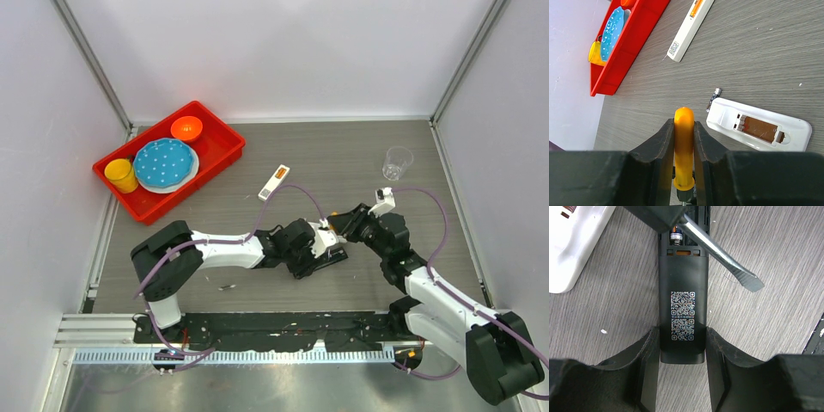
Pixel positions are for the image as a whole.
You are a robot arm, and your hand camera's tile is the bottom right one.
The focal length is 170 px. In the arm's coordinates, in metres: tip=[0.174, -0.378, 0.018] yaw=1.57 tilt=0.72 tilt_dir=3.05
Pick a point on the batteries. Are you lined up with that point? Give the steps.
Batteries: pixel (676, 238)
Spot straight below the gripper: (683, 330)
Gap right in the picture: about -0.005 m
Gap up in the picture: about 0.074 m
Picture right, in the arm's axes = (cos(yaw), sin(yaw)) = (cos(1.57), sin(1.57)) = (0.001, 1.000)
Picture up, in the arm's axes = (-sin(yaw), cos(yaw)) = (-1.000, 0.001)
Move = gap right * picture right + gap up * picture up = -0.005 * (0.001, 1.000) + 0.074 * (-1.000, 0.001) = (-0.074, -0.005) m
Target = tip + move = (0.174, -0.378) + (-0.074, -0.005) = (0.100, -0.383) m
Length of the move = sqrt((-0.074)^2 + (-0.005)^2) = 0.074 m
Lined up (within 0.02 m)? 0.074 >= 0.02, so no
